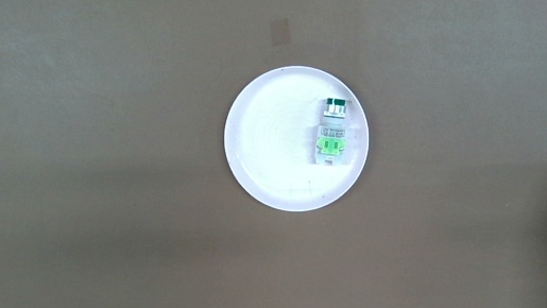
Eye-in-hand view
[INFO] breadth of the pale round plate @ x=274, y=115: 185 millimeters
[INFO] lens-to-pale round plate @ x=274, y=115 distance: 533 millimeters
